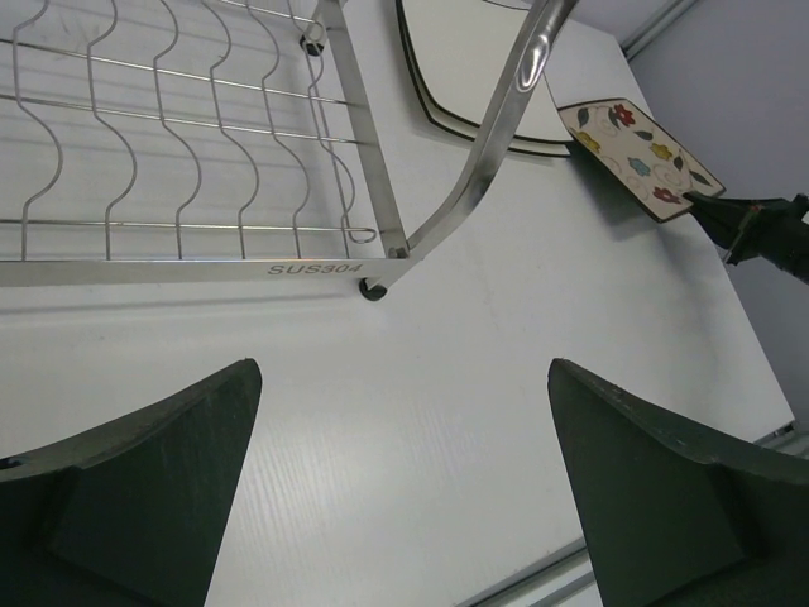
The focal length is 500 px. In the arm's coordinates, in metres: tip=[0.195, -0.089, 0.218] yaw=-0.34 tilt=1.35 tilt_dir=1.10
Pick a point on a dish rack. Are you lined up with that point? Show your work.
Dish rack: at (186, 139)
Spot straight below the gripper: (245, 459)
Gap right in the picture ≈ -0.077 m
Gap up in the picture ≈ 0.233 m
Picture right, in the arm's axes = (cos(yaw), sin(yaw)) = (cos(-0.34), sin(-0.34)) = (0.943, -0.333)
Picture up, in the arm's axes = (-sin(yaw), cos(yaw)) = (0.333, 0.943)
Move = gap right * picture right + gap up * picture up = -0.077 * (0.943, -0.333) + 0.233 * (0.333, 0.943) = (0.005, 0.245) m
Target = tip + move = (0.195, -0.089) + (0.005, 0.245) = (0.200, 0.156) m
Length of the move = sqrt(0.005^2 + 0.245^2) = 0.245 m
Lined up (within 0.02 m)? 0.245 >= 0.02, so no
